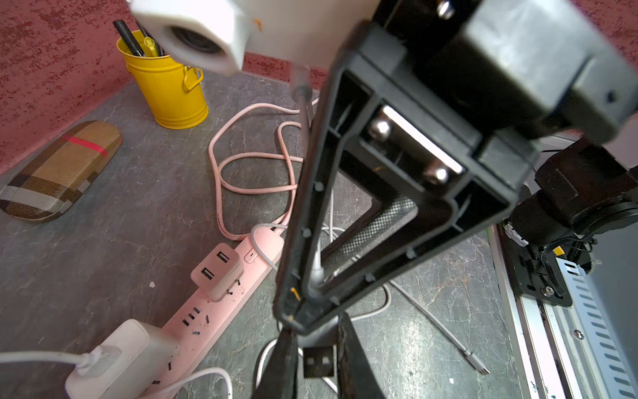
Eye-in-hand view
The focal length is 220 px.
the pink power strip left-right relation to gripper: left
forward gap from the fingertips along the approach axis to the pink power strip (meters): 0.081
